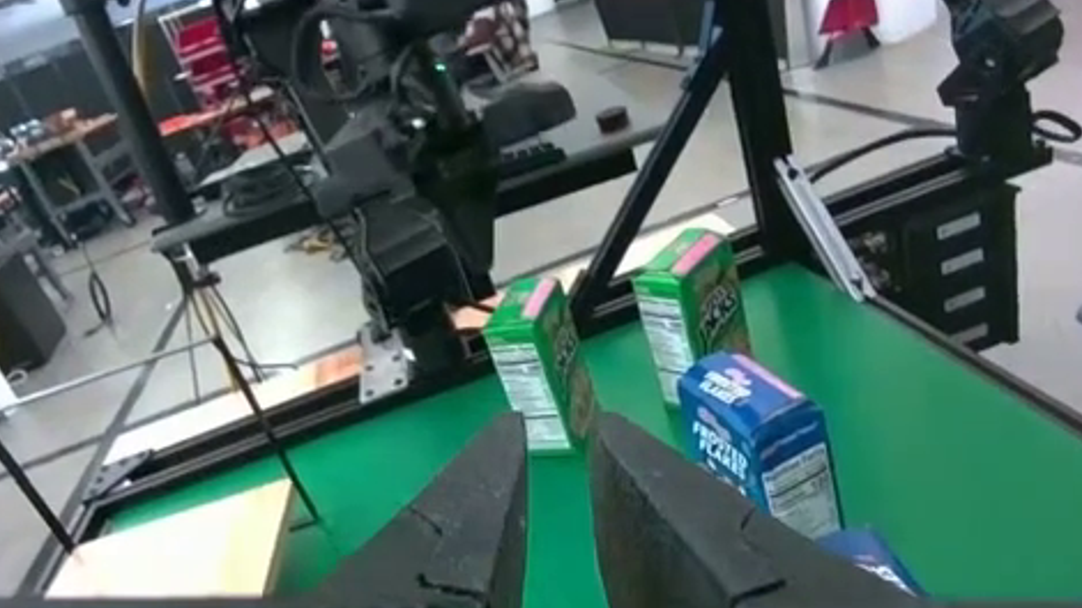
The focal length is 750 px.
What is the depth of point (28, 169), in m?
4.452
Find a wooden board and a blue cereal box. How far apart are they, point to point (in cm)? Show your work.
Wooden board: at (203, 551), depth ≈ 54.7 cm
Blue cereal box: at (756, 424), depth ≈ 35.4 cm
Gap across the image ≈ 35.9 cm
Depth gap = 54.7 - 35.4 = 19.3 cm
Straight-line distance = √(gap across the image² + depth gap²) = √(35.9² + 19.3²) = 40.8 cm
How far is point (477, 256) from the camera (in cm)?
51.4
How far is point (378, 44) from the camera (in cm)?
46.9
